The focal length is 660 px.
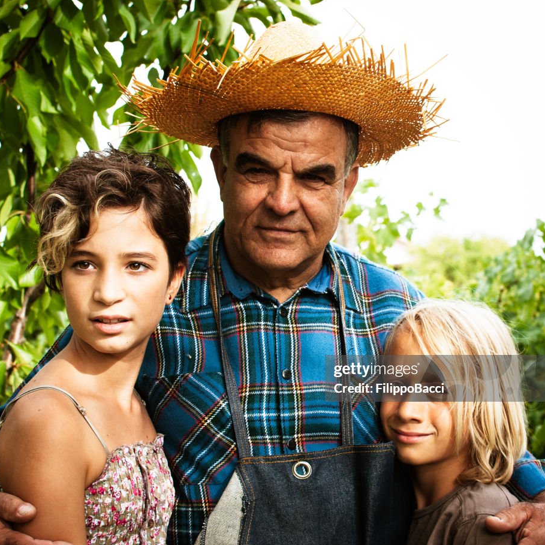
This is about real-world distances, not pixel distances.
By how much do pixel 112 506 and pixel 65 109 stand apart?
1556 mm

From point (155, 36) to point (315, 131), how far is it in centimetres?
72

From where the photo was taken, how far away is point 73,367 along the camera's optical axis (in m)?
1.63

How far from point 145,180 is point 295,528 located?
104 centimetres

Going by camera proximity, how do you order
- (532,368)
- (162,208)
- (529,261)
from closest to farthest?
(162,208), (532,368), (529,261)

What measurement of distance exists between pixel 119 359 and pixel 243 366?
505 mm

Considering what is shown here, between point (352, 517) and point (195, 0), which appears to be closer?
point (352, 517)

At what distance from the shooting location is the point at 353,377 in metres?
2.14

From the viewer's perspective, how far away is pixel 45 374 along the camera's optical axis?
1.60 m

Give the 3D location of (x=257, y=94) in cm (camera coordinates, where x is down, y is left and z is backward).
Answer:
(-54, 5, -201)

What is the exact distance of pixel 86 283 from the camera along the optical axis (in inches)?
62.3

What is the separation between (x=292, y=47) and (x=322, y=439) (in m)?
1.21

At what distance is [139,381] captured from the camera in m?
2.05

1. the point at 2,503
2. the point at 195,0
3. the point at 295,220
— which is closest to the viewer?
the point at 2,503

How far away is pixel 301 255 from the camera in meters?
2.11

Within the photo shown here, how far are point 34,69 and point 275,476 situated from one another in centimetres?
173

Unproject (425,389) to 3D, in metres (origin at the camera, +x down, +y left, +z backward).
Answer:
(0.33, -0.44, -1.90)

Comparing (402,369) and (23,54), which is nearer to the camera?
(402,369)

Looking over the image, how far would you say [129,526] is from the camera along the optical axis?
1556 millimetres

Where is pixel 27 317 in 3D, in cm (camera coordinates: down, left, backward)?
(20, 109, -294)

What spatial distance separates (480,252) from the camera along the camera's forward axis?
29.4 metres

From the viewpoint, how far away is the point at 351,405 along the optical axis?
2.10 meters

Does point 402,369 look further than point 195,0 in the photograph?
No
